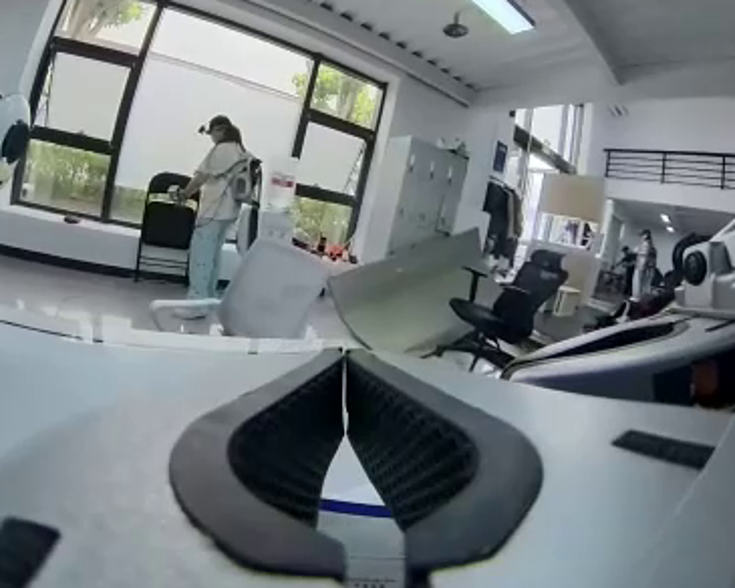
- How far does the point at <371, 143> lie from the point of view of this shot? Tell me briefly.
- The depth of the point at <371, 143> is 3265 mm.
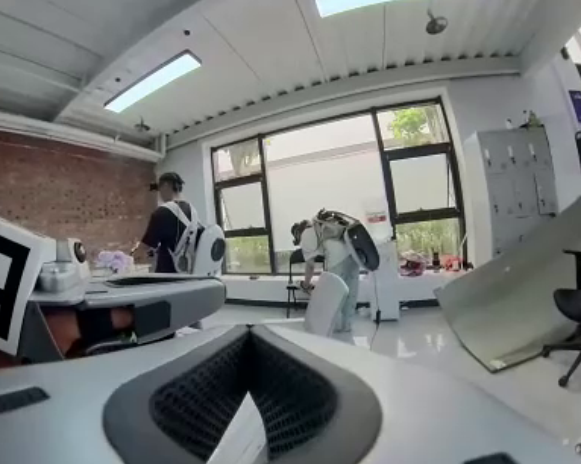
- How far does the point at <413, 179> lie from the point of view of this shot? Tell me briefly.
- The depth of the point at <413, 179> is 2849 mm.
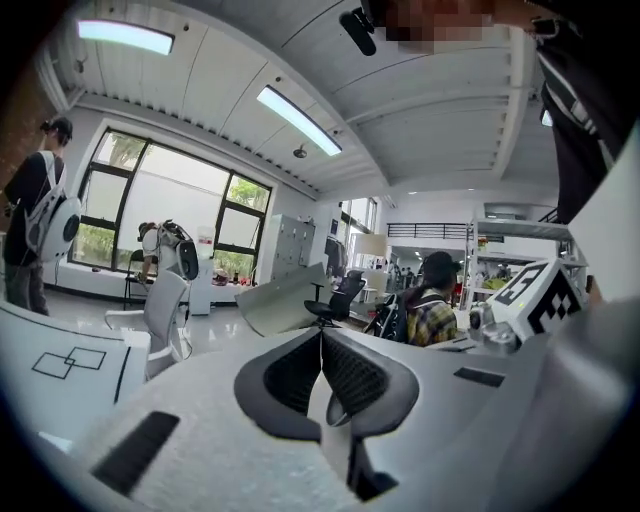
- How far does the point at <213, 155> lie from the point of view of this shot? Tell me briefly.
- The depth of the point at <213, 155> is 2049 mm.
